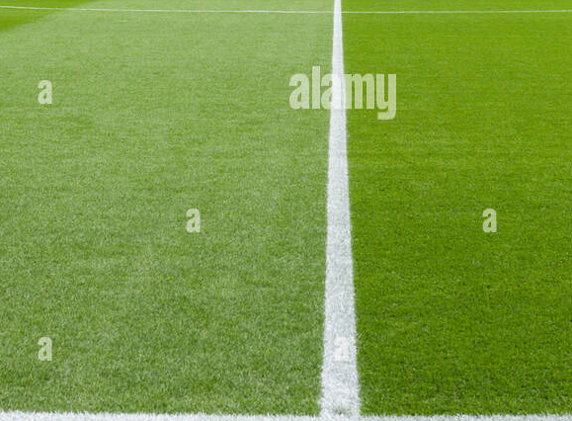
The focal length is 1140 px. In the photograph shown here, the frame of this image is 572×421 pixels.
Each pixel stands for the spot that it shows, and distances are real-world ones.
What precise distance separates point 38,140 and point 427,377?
5521 mm

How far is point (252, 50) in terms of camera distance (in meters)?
15.2

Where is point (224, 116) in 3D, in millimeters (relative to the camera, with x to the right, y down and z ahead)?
(-556, -860, 10374)

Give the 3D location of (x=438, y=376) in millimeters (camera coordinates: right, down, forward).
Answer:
(600, 650, 4509)

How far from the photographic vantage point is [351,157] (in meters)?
8.63

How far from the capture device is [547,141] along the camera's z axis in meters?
9.12

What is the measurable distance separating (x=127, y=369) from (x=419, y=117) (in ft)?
20.0

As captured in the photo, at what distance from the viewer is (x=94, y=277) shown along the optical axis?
19.2 ft

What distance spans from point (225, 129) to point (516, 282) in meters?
4.55

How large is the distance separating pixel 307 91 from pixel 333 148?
2.84 metres

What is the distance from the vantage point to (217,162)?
846cm

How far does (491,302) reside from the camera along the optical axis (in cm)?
532

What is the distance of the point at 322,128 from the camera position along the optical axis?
9745mm

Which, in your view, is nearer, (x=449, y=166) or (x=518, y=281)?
(x=518, y=281)

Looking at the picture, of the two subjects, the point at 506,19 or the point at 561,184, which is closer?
the point at 561,184

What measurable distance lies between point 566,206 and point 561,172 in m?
1.01

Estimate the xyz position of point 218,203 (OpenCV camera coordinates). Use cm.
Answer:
(-42, -5, 728)

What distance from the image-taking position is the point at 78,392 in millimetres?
4420

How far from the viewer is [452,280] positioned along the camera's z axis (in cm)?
566

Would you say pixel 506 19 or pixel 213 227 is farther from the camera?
pixel 506 19

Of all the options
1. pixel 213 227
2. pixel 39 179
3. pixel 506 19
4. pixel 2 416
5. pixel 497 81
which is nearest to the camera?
pixel 2 416

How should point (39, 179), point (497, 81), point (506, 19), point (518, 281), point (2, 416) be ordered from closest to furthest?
1. point (2, 416)
2. point (518, 281)
3. point (39, 179)
4. point (497, 81)
5. point (506, 19)

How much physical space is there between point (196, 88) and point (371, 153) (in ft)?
12.2
